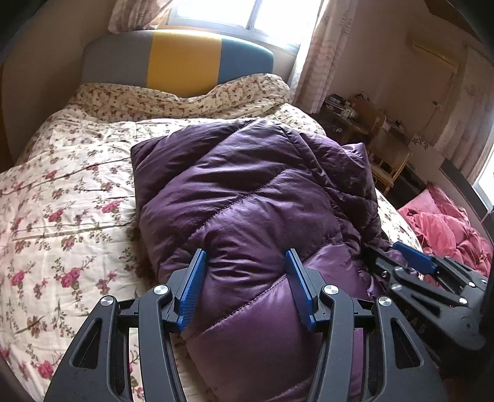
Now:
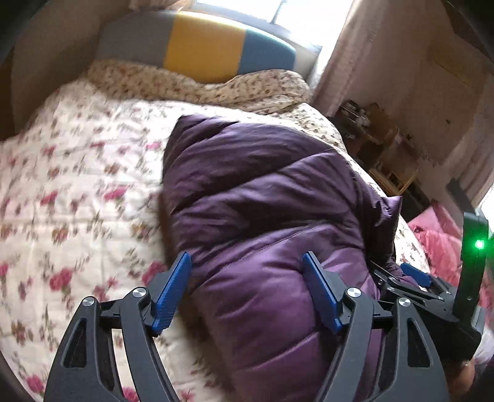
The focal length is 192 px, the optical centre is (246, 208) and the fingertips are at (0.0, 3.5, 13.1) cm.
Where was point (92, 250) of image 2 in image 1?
[95, 251]
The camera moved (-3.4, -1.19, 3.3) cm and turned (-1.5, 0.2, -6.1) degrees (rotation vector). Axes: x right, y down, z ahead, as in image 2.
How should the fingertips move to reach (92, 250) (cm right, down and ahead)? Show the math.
In image 1: (95, 251)
Lens distortion: too large to triangulate
Depth ≈ 13.0 cm
Right of the camera ≈ -14.1 cm
Down from the camera ≈ 3.8 cm
Offset = (right, down, depth) - fingertips = (-14.1, 3.8, 13.0) - (0.0, 3.5, 13.1) = (-14.1, 0.3, -0.1) cm
Between the fingers? no
